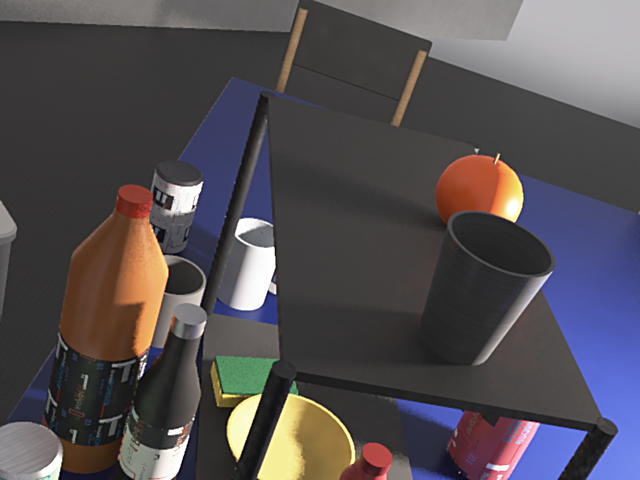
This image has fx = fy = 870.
**Question:** Guess how far the mug at (248,265) is from the lens.
1. 2184 mm 2. 4176 mm 3. 1143 mm
**Answer:** 3.

**Question:** If I drew a straight line from the can at (174,203) to the bowl at (297,441), how long would it be?
1. 383 mm 2. 132 mm 3. 225 mm 4. 651 mm
**Answer:** 1.

**Question:** how far between the mug at (248,265) and pixel (322,388)
1. 190 mm 2. 308 mm
**Answer:** 1.

**Question:** Please compare the bowl at (297,441) and the bottle at (105,334) and say which is nearer to the camera.
1. the bottle 2. the bowl
**Answer:** 1.

**Question:** I want the one farther from the camera, the can at (174,203) or pixel (328,327).
1. the can at (174,203) 2. pixel (328,327)
**Answer:** 1.

**Question:** Pixel (138,400) or pixel (322,388): which one is farther away from the camera?
1. pixel (138,400) 2. pixel (322,388)
**Answer:** 2.

**Question:** Judging from the image, how far is pixel (272,265) from the bottle at (105,334)?
1. 402 mm 2. 194 mm 3. 1733 mm 4. 835 mm
**Answer:** 1.

**Question:** What's the camera's distance to pixel (227,456)?
1. 945 mm 2. 482 mm
**Answer:** 1.

